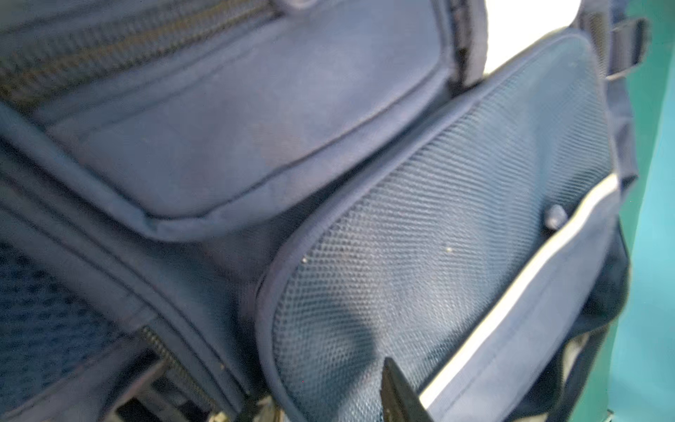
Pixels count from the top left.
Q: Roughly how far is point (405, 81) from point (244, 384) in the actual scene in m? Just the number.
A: 0.102
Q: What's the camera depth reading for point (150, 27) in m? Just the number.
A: 0.047
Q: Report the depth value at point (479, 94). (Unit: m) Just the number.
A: 0.084
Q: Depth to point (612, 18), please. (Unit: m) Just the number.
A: 0.121
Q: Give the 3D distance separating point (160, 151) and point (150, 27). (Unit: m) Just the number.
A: 0.022
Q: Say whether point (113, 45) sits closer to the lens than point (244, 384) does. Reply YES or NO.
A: YES
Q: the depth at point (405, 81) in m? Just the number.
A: 0.067
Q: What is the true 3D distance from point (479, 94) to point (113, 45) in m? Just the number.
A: 0.102
